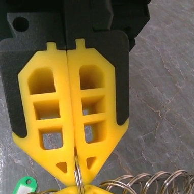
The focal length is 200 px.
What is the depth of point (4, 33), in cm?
9.4
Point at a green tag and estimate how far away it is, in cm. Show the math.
Pixel: (24, 186)
Edges: (14, 188), (36, 182)
Size in the image = sqrt((36 - 14)^2 + (188 - 182)^2) = 23 px
True size ≈ 2.5 cm
Distance from the camera = focal length * true size / size in the image = 200 * 2.5 / 23 = 21.7 cm
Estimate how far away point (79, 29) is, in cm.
7.8
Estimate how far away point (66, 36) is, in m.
0.077
